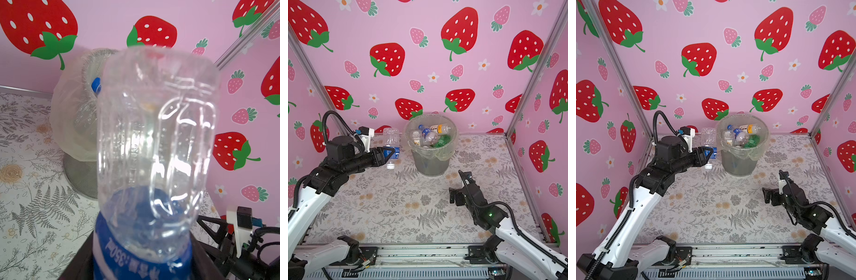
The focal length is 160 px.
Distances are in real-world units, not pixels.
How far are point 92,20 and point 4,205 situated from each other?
0.472 meters

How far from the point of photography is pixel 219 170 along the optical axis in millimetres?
775

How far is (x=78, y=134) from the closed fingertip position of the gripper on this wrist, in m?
0.166

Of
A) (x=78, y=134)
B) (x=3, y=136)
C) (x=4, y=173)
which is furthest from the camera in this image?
(x=3, y=136)

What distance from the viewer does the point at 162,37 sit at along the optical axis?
556mm

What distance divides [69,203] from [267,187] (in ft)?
2.404

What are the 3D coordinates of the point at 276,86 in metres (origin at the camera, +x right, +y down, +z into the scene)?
(0.525, -0.192, 0.606)

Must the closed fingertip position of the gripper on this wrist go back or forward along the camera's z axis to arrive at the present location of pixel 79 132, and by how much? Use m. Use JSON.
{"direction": "forward", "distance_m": 0.127}

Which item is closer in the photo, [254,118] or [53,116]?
[53,116]

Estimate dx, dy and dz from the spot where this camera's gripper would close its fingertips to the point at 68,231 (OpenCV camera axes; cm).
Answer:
(-17.1, 15.2, 27.9)

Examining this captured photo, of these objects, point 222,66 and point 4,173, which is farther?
point 222,66

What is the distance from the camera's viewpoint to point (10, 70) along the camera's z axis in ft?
1.506

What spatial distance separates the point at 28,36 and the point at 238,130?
81.5 cm

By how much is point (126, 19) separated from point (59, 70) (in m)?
0.253

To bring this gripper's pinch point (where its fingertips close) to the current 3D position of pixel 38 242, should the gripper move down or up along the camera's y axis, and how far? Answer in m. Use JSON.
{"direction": "down", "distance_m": 0.151}

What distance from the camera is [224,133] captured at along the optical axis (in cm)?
75.3

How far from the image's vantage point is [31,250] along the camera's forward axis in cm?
31.9

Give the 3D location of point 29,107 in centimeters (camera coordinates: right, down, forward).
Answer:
(-33.1, -9.0, 48.0)

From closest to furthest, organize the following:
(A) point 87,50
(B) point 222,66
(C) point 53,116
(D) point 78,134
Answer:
(D) point 78,134, (C) point 53,116, (A) point 87,50, (B) point 222,66

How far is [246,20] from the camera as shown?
0.626m

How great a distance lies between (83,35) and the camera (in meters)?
0.460

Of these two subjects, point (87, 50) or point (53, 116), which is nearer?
point (53, 116)

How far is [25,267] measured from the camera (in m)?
0.301

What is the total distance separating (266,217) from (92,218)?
690 mm

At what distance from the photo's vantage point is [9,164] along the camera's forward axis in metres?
0.377

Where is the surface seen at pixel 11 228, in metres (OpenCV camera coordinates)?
(-0.267, 0.171, 0.320)

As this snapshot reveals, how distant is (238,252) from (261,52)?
70.0 cm
